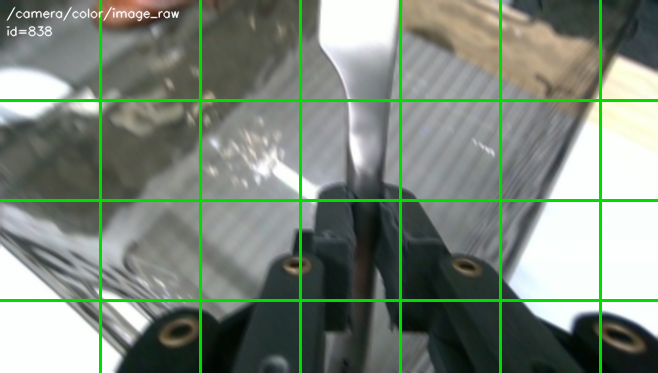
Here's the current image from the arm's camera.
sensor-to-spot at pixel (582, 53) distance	20.3 cm
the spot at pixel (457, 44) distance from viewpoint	23.9 cm
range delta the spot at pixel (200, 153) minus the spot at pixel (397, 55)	-3.4 cm
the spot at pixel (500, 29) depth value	22.2 cm
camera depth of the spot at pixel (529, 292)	17.3 cm
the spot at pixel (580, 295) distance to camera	17.2 cm
